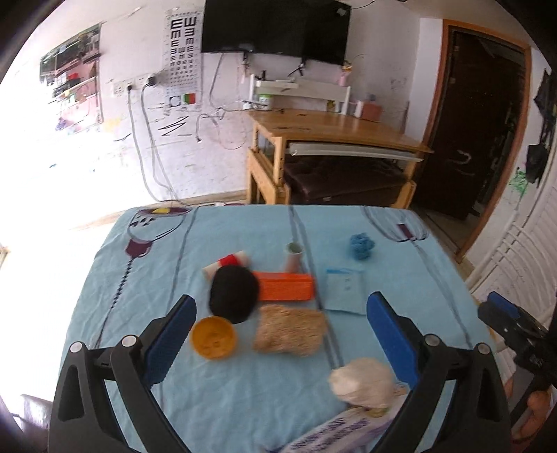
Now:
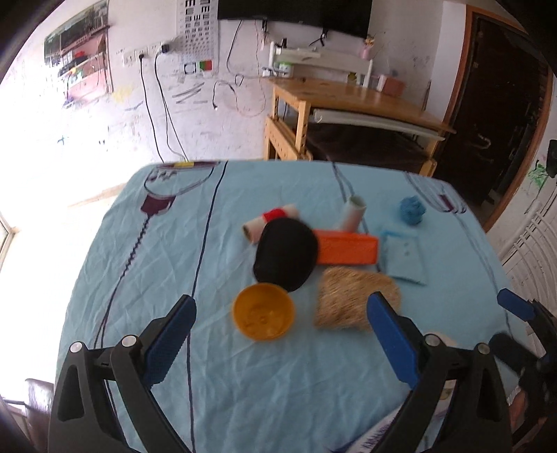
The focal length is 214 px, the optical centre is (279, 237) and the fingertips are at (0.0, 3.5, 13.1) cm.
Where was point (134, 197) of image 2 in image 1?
[120, 240]
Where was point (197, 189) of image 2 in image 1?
[171, 235]
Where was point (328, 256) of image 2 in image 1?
[268, 294]
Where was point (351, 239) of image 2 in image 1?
[289, 280]
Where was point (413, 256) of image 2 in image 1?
[353, 290]
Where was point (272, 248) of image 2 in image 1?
[219, 290]
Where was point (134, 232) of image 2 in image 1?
[120, 271]
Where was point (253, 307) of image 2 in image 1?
[208, 334]
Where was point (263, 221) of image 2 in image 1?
[218, 266]
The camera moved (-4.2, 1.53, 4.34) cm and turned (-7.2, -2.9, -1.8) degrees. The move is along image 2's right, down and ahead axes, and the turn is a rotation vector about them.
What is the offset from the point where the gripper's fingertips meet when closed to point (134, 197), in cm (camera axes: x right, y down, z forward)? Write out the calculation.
Match in image 1: (120, 240)
Lens distortion: too large to triangulate
Depth ≈ 23.0 cm
Right of the camera ≈ -19.0 cm
Down from the camera ≈ -5.3 cm
From the fingertips = (right, down, depth) - fingertips = (-19.0, -5.3, 23.0) - (0.0, 3.5, 13.1) = (-19.0, -8.8, 9.9) cm
Would closing now pinch that exact spot? no
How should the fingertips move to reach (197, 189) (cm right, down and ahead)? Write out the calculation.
Match in image 1: (171, 235)
Lens distortion: too large to triangulate
Depth ≈ 24.4 cm
Right of the camera ≈ -10.0 cm
Down from the camera ≈ -5.9 cm
From the fingertips = (right, down, depth) - fingertips = (-10.0, -5.9, 24.4) - (0.0, 3.5, 13.1) = (-10.0, -9.4, 11.3) cm
Would closing now pinch that exact spot? no
